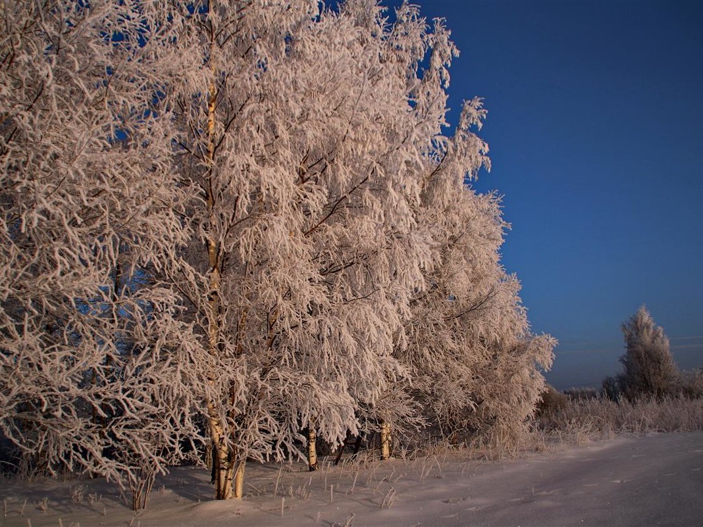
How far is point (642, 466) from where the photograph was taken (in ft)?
19.0

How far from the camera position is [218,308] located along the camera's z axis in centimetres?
597

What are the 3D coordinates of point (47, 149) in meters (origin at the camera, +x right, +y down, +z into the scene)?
(-2.54, -0.96, 4.18)

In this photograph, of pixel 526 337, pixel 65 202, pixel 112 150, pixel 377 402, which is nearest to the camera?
pixel 65 202

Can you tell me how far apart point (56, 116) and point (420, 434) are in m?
8.99

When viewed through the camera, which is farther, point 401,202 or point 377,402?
point 377,402

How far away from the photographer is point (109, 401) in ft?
16.7

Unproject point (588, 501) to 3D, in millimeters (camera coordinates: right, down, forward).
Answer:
(2109, 2111, 4355)

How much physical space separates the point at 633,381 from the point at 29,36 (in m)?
20.8

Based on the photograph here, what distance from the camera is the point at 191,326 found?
5.05 meters

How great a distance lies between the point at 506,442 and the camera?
31.0ft

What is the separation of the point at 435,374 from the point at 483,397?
4.81 ft

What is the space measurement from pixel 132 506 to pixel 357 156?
487 cm

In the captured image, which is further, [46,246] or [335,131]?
[335,131]

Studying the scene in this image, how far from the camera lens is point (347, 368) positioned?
5.76m

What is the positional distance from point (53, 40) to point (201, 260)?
279 centimetres

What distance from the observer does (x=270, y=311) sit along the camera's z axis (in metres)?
5.83

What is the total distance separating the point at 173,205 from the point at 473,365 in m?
7.52

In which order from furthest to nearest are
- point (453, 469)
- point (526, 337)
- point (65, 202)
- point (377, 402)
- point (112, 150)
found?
point (526, 337), point (377, 402), point (453, 469), point (112, 150), point (65, 202)

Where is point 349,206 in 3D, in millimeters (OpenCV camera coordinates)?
(-27, -733, 6404)

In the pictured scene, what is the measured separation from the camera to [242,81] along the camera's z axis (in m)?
5.63

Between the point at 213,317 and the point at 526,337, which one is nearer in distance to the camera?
the point at 213,317

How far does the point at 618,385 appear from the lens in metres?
19.9
